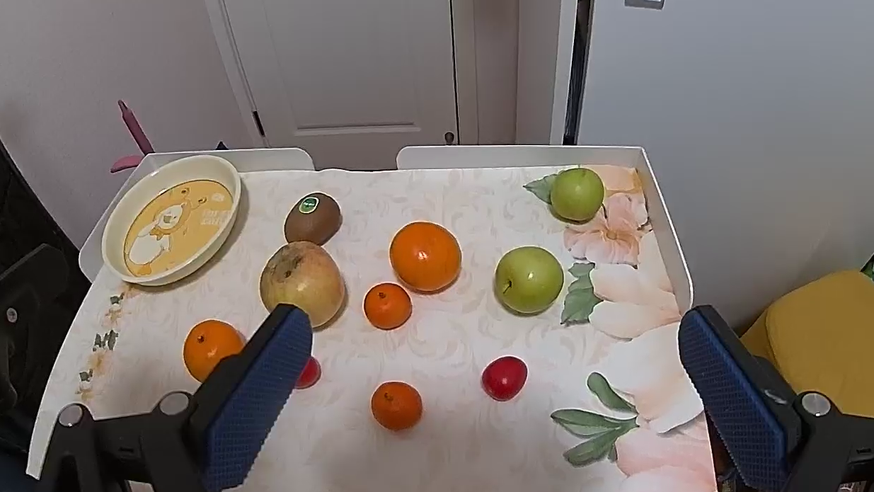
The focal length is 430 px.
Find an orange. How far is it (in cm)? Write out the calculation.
Position in the image: (422, 251)
Endpoints: (390, 257), (461, 257)
Size in pixels = 461 − 390 = 71 px
Physical size ≈ 5.8 cm
Distance from the camera = focal length × physical size / size in pixels = 430 × 5.8 / 71 = 35.1 cm
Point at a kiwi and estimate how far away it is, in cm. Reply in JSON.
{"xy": [313, 219], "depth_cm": 38.3}
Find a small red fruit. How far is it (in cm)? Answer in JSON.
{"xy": [505, 376], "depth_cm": 28.3}
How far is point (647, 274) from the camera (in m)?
0.37
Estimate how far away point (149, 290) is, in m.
0.34
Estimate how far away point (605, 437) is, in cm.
26.4
